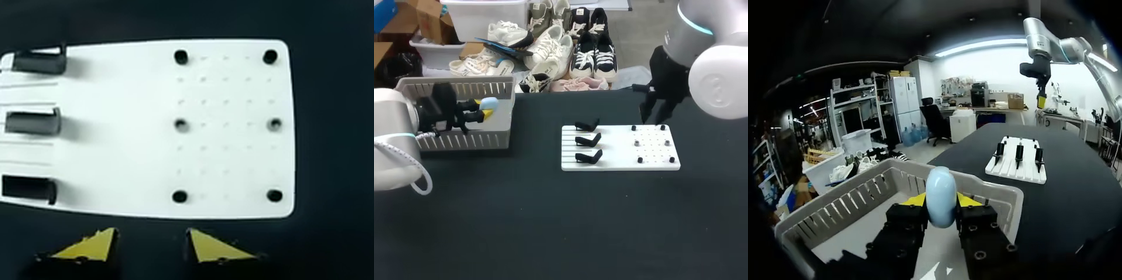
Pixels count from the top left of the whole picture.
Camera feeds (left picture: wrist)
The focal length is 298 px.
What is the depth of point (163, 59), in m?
0.268
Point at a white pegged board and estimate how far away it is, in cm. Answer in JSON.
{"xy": [232, 130], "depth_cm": 24.8}
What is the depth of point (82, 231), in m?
0.263
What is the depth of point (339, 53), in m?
0.247
